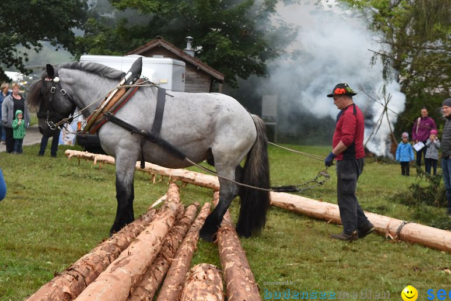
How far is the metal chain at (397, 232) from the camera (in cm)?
751.6
